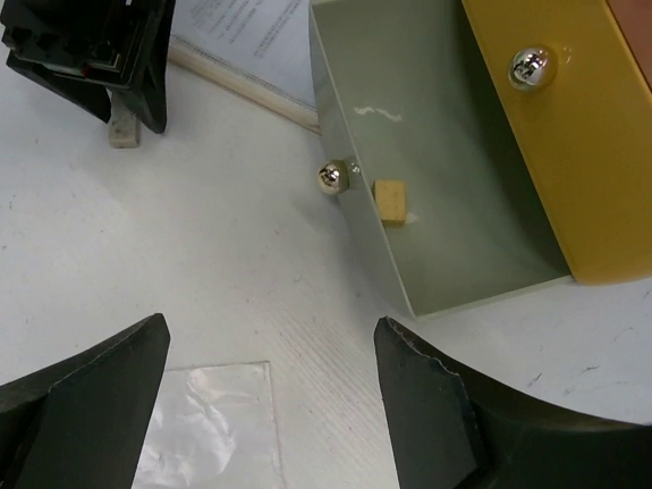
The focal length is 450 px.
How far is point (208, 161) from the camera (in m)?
0.353
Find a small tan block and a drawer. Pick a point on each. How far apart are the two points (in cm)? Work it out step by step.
Small tan block: at (388, 192), depth ≈ 31.8 cm
Drawer: at (582, 127), depth ≈ 22.3 cm
Offset across the image ≈ 7.9 cm
Depth offset = 31.8 - 22.3 = 9.5 cm
Total distance = sqrt(offset across the image^2 + depth offset^2) = sqrt(7.9^2 + 9.5^2) = 12.4 cm
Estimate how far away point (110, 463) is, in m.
0.104
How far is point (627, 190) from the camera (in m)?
0.209
